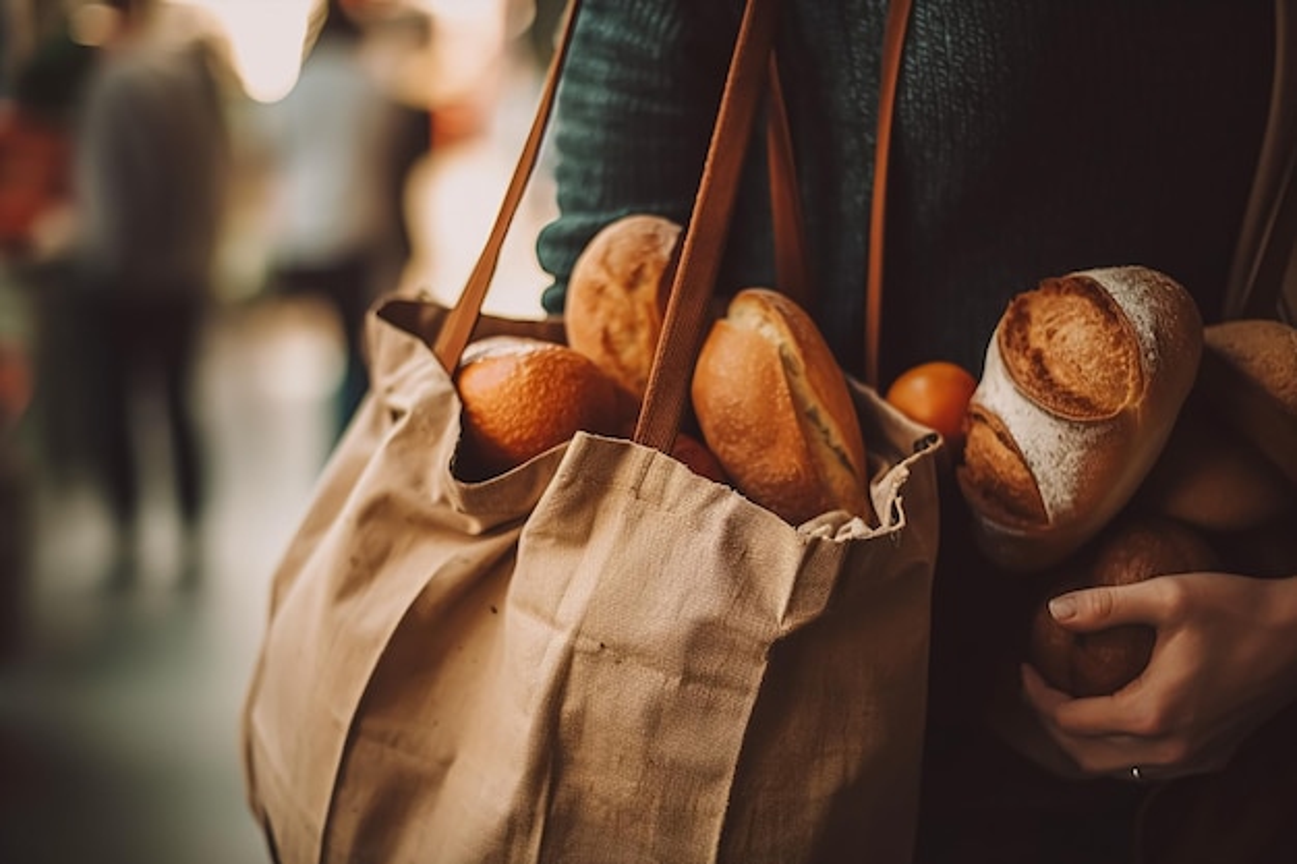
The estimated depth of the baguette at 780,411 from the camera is 768 mm.
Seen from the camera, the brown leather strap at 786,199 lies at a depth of 871 mm.
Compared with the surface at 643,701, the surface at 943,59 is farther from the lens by 124 mm.
